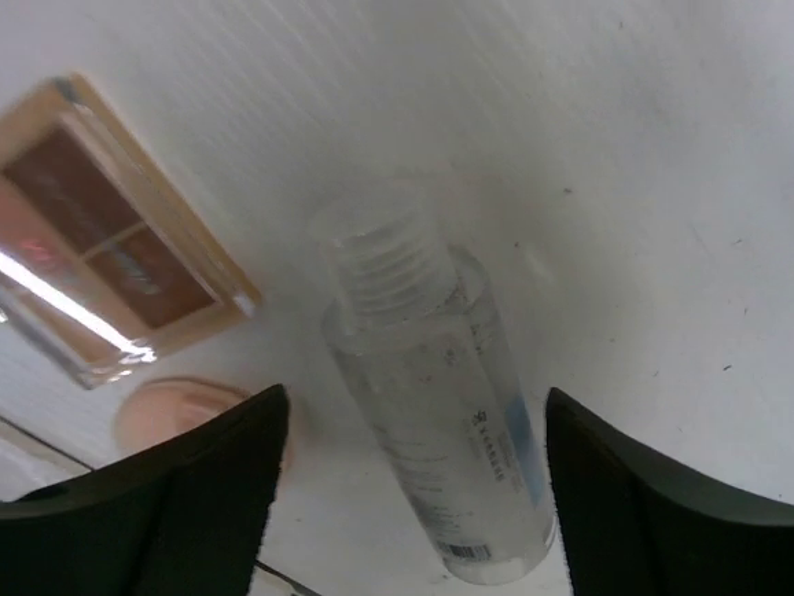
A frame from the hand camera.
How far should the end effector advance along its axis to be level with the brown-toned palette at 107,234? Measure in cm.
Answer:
Approx. 2.6 centimeters.
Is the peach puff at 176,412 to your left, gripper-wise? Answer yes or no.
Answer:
yes
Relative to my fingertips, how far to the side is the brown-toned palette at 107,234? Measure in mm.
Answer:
For the brown-toned palette at 107,234: 79 millimeters left.
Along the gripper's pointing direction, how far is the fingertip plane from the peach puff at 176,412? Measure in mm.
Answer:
That'd be 9 millimeters.
